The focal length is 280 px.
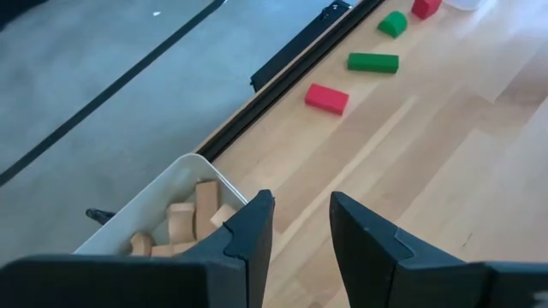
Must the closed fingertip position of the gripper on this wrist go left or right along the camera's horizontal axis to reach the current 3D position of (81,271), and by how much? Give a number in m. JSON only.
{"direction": "left", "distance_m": 0.035}

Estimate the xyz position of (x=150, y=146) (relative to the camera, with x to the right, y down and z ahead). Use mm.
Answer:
(-641, -55, 1400)

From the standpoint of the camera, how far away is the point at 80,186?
1.37m

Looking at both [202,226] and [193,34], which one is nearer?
[202,226]

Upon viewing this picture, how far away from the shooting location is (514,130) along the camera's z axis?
0.37 m

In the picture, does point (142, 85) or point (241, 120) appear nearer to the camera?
point (241, 120)

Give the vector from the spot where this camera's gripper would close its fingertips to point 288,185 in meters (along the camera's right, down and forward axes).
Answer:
(0.006, 0.019, 0.275)

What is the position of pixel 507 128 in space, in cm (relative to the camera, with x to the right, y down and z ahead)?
(31.7, -4.0, 37.6)

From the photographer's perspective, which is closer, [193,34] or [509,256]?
[509,256]

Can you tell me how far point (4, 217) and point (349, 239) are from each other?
6.184 ft

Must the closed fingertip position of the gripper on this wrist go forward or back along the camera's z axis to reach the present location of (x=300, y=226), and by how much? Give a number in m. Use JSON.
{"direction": "forward", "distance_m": 0.252}

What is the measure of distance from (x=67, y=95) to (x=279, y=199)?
5.894 feet

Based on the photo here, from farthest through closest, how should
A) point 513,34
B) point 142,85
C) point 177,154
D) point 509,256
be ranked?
point 142,85
point 177,154
point 513,34
point 509,256

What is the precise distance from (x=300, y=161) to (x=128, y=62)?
1664 millimetres

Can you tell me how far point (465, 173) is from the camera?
0.36m

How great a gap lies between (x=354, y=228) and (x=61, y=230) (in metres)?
1.63

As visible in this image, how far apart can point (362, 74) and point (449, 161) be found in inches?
7.10

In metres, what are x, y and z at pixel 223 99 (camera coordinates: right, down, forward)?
(-0.278, -0.304, 1.458)

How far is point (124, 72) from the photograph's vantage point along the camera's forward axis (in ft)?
5.33

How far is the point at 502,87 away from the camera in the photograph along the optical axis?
0.40 meters

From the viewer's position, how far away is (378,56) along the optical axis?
430 mm

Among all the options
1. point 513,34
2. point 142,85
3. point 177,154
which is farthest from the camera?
point 142,85

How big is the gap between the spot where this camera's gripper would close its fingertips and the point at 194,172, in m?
0.27

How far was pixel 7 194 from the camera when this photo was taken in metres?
1.41

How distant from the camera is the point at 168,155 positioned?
1.37 metres

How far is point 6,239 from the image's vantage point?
4.306 feet

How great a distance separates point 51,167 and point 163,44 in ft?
3.02
